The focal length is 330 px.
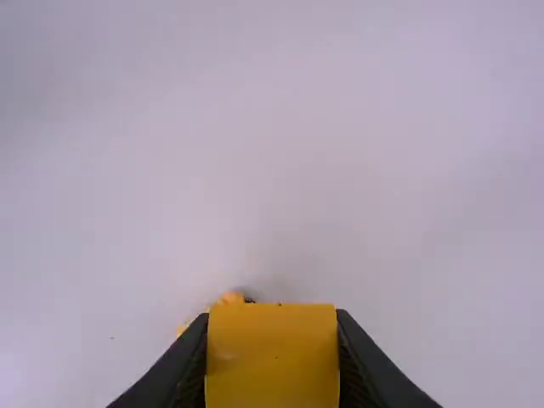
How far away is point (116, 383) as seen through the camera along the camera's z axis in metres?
0.233

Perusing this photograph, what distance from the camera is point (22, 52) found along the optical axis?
0.852 feet

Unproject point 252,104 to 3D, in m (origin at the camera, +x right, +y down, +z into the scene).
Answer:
(-0.016, -0.079, 0.255)

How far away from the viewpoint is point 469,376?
0.233 m

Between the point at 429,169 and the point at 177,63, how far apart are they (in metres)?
0.210

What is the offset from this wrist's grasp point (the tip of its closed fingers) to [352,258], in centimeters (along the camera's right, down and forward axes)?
(5.7, 0.2, 14.7)

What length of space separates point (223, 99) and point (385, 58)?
13.0cm

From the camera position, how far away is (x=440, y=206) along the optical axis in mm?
246

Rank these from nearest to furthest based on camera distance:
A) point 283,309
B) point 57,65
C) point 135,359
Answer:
point 283,309, point 135,359, point 57,65

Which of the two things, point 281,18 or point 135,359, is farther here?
point 281,18

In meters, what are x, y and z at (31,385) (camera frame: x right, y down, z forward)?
(-0.171, 0.126, 0.234)

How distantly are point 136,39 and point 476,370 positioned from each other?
1.161 ft

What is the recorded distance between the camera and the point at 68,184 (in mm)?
249

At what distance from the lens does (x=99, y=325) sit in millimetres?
238

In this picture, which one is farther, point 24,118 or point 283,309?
point 24,118

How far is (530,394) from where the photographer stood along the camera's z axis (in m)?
0.232

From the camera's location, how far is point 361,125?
25.3 cm

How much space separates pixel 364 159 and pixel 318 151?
35 millimetres

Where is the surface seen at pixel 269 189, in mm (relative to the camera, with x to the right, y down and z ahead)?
(-3, -14, 248)

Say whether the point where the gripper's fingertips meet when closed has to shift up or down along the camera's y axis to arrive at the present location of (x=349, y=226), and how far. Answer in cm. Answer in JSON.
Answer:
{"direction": "up", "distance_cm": 2.1}

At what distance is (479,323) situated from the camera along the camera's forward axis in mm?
237

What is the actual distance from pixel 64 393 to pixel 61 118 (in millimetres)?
201

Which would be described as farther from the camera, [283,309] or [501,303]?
[501,303]

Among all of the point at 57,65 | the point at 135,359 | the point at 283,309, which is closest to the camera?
the point at 283,309

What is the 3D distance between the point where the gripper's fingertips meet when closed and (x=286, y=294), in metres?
0.148

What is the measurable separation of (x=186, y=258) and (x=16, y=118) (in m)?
0.172

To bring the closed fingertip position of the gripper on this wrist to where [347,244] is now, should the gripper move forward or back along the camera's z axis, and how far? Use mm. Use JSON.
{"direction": "forward", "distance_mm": 148}
